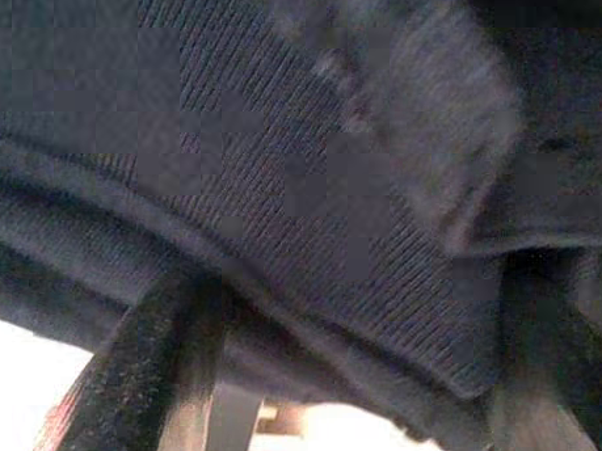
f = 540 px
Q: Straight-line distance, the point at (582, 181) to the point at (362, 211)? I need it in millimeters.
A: around 31 millimeters
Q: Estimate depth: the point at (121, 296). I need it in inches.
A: around 3.9 inches
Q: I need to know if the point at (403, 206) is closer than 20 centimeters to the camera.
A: yes
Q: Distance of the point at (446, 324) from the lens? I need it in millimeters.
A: around 80 millimeters
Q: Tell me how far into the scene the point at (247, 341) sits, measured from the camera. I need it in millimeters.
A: around 99 millimeters
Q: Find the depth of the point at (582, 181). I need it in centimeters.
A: around 7.3 centimeters
